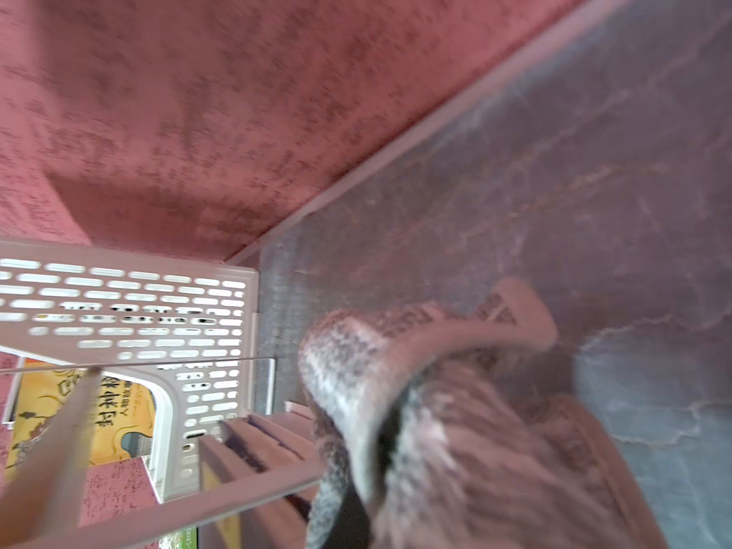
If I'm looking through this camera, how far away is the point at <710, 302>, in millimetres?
90

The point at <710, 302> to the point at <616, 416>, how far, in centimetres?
4.7

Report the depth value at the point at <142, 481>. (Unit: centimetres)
74.4

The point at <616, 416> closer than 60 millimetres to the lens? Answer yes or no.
No

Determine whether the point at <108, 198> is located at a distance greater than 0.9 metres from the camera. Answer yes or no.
No

